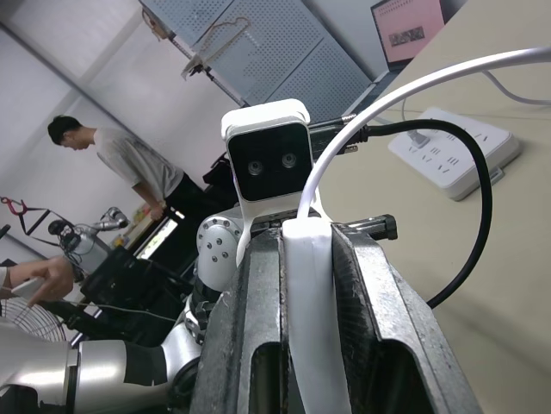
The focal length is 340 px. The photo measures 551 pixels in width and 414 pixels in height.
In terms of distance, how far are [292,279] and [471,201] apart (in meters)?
0.335

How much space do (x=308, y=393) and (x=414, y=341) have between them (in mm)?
44

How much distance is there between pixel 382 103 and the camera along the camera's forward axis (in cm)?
11.6

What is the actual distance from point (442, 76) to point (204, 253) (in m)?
0.231

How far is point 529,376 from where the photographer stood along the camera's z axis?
0.223m

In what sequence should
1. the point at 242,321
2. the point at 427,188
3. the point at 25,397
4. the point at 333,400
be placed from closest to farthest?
the point at 242,321 → the point at 333,400 → the point at 25,397 → the point at 427,188

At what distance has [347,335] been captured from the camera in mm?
73

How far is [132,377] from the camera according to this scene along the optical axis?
11.44 inches

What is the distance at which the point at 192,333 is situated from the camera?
0.322 metres

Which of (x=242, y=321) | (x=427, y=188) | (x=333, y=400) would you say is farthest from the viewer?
(x=427, y=188)

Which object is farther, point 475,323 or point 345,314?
point 475,323

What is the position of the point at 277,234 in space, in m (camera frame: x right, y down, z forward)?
(0.002, 0.007, 0.088)

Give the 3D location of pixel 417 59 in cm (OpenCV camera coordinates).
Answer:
(29.7, -30.0, 68.4)

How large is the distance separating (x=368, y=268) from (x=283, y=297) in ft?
0.062

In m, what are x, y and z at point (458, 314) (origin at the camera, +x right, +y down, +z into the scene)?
(0.159, 0.091, 0.286)

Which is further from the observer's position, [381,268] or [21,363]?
[21,363]

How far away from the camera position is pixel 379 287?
0.066m

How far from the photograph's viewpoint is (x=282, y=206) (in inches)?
7.48

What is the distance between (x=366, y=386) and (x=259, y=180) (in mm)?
125

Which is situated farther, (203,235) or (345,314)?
(203,235)

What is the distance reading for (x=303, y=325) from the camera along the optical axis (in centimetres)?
8.7

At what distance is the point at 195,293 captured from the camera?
307mm

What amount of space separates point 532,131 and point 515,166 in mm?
46
